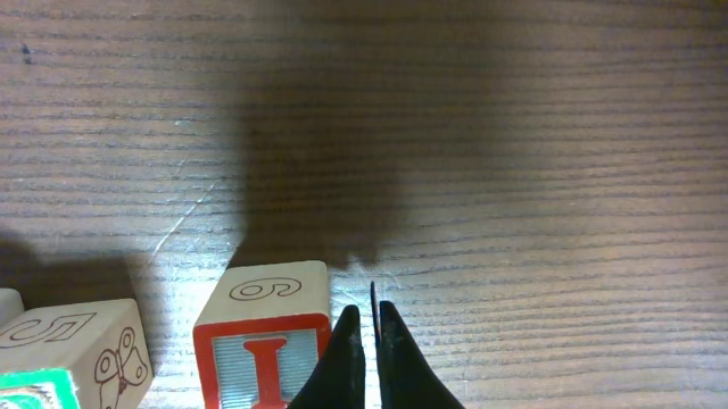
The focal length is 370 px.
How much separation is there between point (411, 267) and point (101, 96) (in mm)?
97

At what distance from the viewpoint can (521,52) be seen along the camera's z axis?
103mm

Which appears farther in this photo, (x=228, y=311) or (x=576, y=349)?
(x=576, y=349)

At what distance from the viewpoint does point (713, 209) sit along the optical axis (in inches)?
4.82

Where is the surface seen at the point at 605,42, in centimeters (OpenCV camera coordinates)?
(7.1, -4.6, 10.6)

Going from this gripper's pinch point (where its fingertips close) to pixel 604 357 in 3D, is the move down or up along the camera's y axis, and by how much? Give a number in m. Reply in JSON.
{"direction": "down", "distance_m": 0.021}

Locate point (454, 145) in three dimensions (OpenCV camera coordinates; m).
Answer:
(0.027, -0.017, 0.107)

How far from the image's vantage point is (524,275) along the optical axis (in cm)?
12.0

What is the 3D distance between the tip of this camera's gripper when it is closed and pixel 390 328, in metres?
0.019

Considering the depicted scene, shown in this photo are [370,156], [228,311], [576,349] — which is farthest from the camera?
[576,349]

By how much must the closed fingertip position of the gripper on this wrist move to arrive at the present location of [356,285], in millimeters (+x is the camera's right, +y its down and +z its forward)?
(-1, -9, 19)

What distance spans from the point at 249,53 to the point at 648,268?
0.144 meters

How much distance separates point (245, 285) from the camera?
0.097 meters

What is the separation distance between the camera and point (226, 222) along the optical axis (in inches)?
4.13

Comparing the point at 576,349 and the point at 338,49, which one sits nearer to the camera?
the point at 338,49

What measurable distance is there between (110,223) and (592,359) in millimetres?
163

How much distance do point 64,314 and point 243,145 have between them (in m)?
0.067

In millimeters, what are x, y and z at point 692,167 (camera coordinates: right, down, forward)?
(107, -11, 118)

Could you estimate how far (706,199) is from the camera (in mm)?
121

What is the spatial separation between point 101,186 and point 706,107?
0.180m

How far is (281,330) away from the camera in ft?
0.268

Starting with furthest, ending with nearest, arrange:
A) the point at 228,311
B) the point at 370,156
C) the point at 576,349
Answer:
1. the point at 576,349
2. the point at 370,156
3. the point at 228,311

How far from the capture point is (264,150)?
0.333 feet

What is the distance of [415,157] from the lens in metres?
0.107

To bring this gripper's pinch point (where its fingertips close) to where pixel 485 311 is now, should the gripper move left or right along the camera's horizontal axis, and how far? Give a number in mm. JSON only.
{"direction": "right", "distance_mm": 41}

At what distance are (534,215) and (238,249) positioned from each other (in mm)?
91

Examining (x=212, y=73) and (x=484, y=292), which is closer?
(x=212, y=73)
